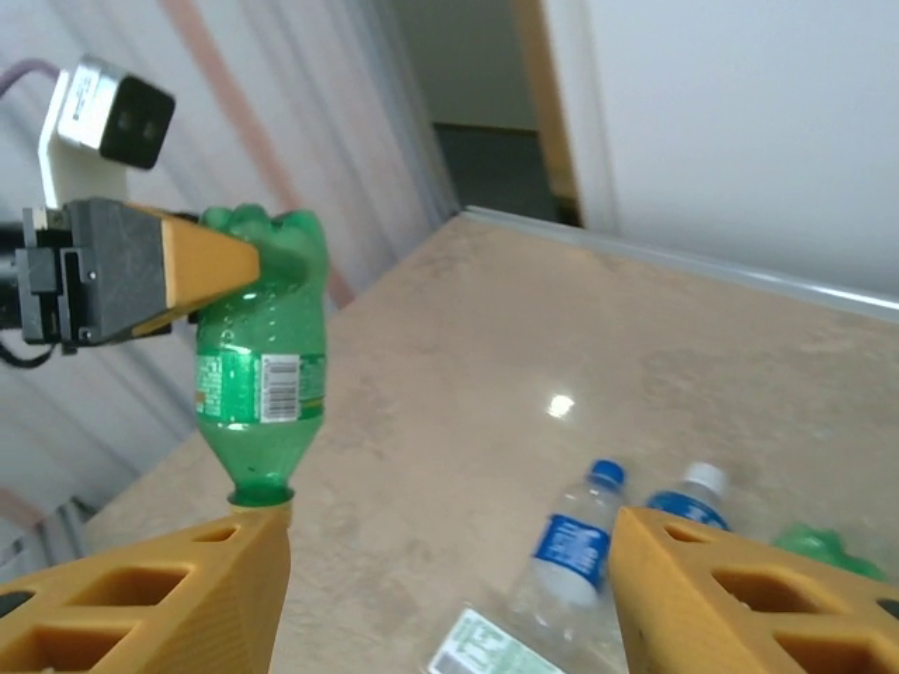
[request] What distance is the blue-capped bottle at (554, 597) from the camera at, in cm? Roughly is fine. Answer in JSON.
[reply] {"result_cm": 40}
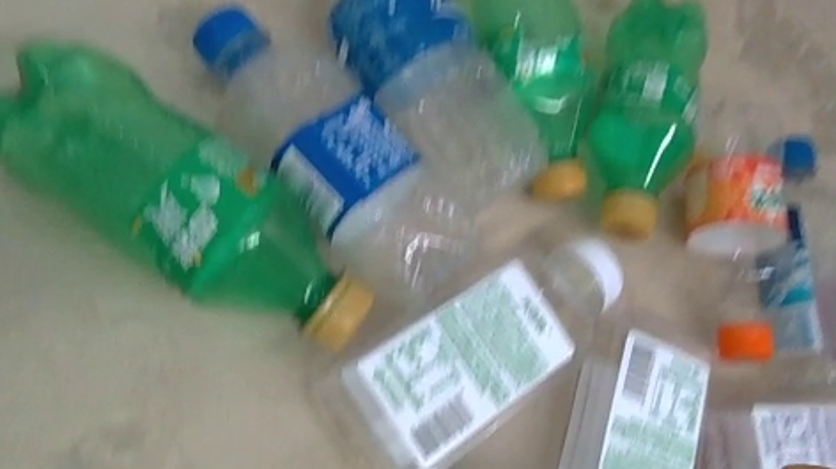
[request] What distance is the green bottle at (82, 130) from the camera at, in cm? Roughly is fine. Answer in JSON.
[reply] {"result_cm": 25}
